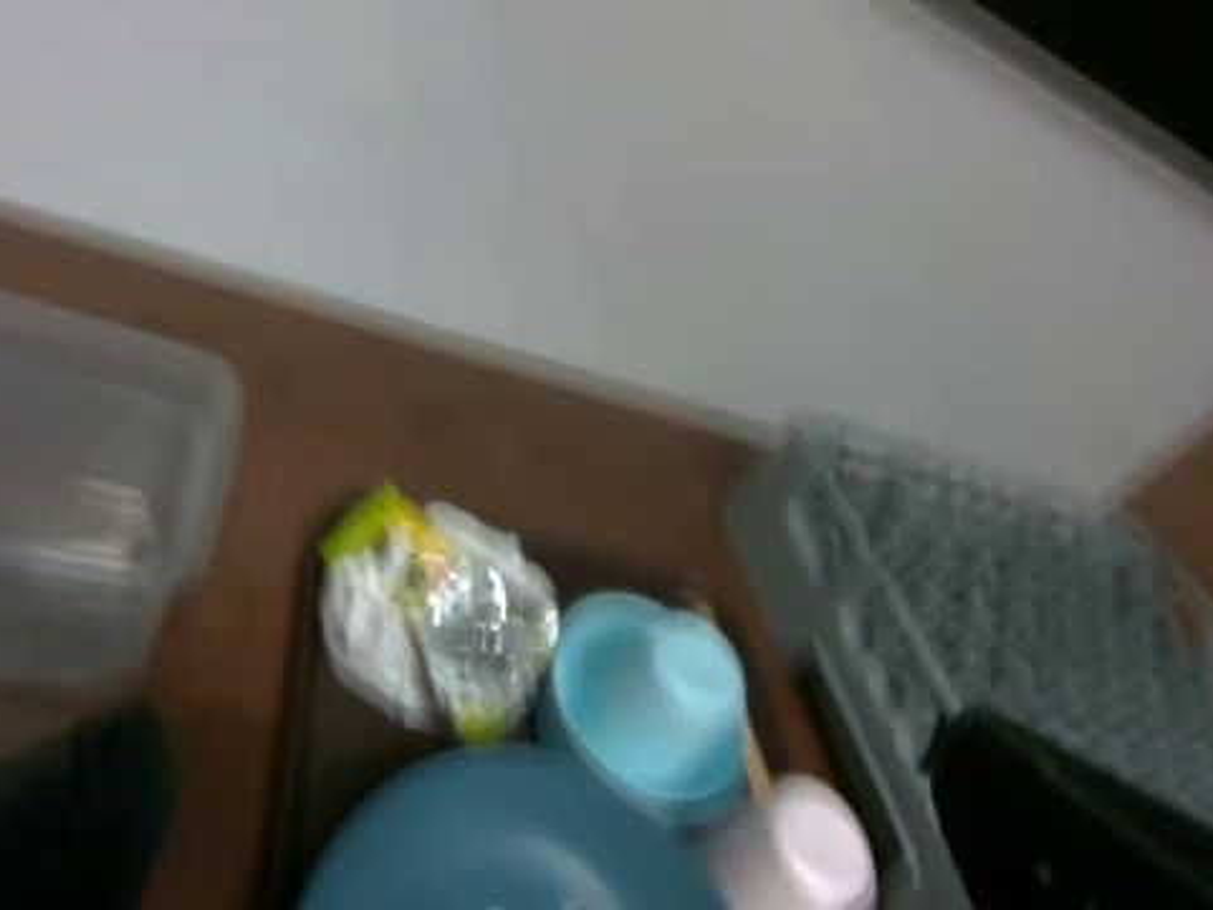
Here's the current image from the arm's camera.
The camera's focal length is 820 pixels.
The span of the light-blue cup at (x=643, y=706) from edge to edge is 105 millimetres.
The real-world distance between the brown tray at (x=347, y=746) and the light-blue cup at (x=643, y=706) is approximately 143 millimetres.
